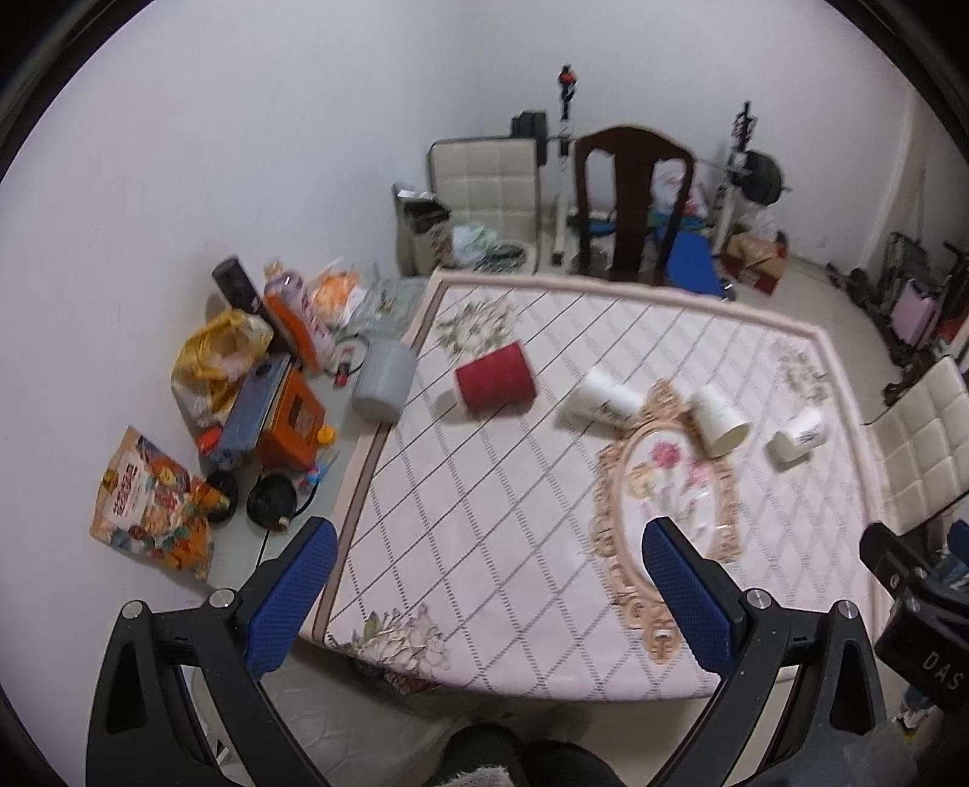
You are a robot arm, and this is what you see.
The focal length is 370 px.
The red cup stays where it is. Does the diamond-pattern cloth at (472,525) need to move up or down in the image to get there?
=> up
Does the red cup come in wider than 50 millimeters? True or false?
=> true
